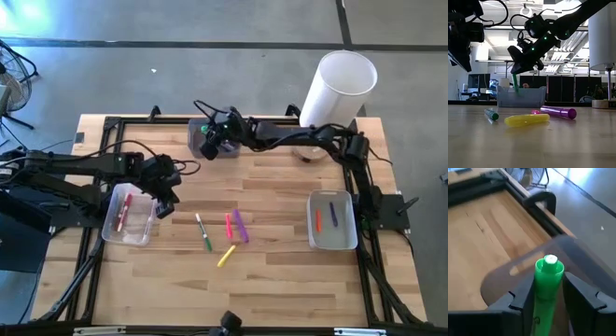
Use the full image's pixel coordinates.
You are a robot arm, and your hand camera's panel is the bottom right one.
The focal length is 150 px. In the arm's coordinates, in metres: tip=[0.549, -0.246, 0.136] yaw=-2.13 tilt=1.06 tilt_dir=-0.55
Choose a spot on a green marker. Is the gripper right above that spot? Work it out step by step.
Green marker: at (548, 276)
Where the gripper would land: (550, 278)
Gap right in the image ≈ -0.003 m
Gap up in the image ≈ -0.009 m
Image right, in the arm's axes = (cos(yaw), sin(yaw)) = (cos(-2.13), sin(-2.13)) = (-0.531, -0.848)
Image up, in the arm's axes = (-sin(yaw), cos(yaw)) = (0.848, -0.531)
Move = gap right * image right + gap up * image up = -0.003 * (-0.531, -0.848) + (-0.009) * (0.848, -0.531) = (-0.006, 0.007) m
Goal = tip + move = (0.549, -0.246) + (-0.006, 0.007) = (0.543, -0.239) m
Distance to move = sqrt((-0.006)^2 + 0.007^2) = 0.009 m
Lined up (within 0.02 m)? 0.009 < 0.02, so yes
